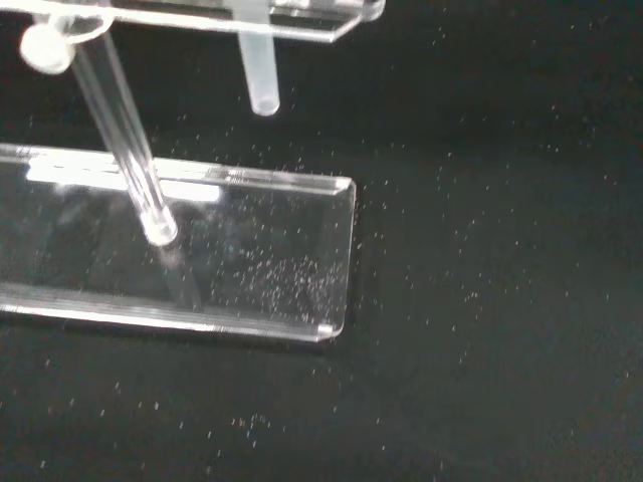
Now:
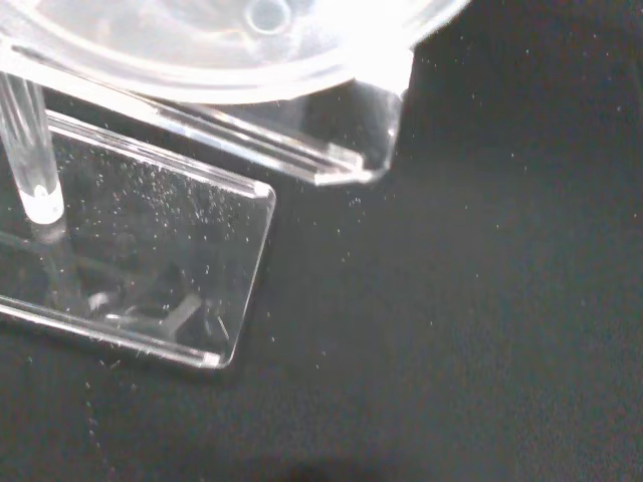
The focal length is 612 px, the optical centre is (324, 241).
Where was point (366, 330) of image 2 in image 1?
[487, 438]
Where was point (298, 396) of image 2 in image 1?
out of view
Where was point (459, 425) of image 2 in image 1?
out of view
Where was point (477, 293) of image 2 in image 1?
[627, 395]
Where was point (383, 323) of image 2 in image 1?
[508, 430]
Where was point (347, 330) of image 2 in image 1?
[464, 438]
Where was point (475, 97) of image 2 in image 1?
[608, 175]
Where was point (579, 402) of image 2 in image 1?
out of view
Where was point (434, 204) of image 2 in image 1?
[564, 292]
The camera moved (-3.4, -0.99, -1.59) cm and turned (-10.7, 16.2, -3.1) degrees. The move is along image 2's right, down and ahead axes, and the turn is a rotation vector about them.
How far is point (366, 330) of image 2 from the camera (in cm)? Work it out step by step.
Same point in image 1: (487, 438)
Lens distortion: small
Without the rotation = (487, 438) rotated by (10.7, -16.2, 3.1) degrees = (300, 316)
Parallax in x = 300 - 366 = -66 px
Pixels from centre = 300 - 324 = -24 px
Depth = (focal length * move right - pixels from centre * move ahead) / parallax = (612 * (-3.4) - (-24) * (-1.59)) / (-66) = (-2080.8 - 38.16) / (-66) = -2118.96 / (-66) = 32.1 cm
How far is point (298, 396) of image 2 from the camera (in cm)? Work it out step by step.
Same point in image 1: out of view, so can't triangulate
Depth by eye ≈ 29.3 cm
